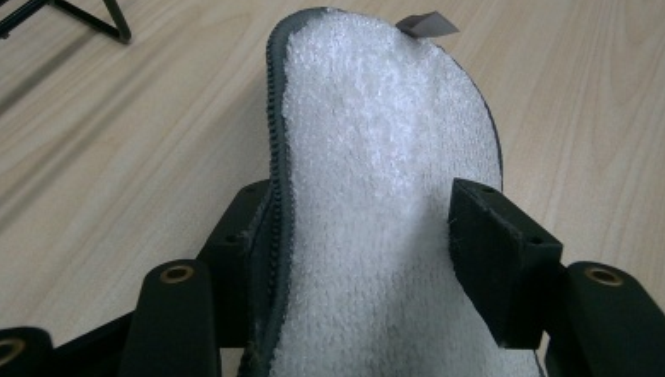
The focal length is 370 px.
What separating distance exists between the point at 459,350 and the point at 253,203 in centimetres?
6.3

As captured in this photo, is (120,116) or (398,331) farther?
(120,116)

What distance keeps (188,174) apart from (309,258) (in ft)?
0.229

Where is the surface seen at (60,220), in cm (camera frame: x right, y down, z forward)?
(-9.3, 1.1, 12.6)

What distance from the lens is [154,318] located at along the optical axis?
55 millimetres

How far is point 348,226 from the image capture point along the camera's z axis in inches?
3.80

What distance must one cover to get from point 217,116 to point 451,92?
93mm

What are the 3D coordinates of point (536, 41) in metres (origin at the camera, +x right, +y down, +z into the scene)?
(0.101, -0.073, 0.182)

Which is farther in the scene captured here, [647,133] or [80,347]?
[647,133]

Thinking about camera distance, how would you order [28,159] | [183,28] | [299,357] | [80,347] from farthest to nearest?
1. [183,28]
2. [28,159]
3. [299,357]
4. [80,347]

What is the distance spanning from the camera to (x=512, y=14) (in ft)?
0.614

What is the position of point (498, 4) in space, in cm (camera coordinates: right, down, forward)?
(8.6, -9.6, 18.9)

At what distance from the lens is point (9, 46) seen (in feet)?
0.490

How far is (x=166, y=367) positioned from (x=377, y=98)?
10.0cm

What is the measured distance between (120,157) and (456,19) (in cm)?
16.4

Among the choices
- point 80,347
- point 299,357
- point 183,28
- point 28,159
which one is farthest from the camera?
point 183,28

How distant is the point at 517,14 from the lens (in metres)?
0.188

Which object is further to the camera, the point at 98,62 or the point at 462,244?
the point at 98,62

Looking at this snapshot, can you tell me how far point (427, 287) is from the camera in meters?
0.097

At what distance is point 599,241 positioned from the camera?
0.144 m

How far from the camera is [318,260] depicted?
3.58 inches

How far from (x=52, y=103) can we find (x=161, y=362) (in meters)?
0.140

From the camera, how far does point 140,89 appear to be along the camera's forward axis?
0.486 feet
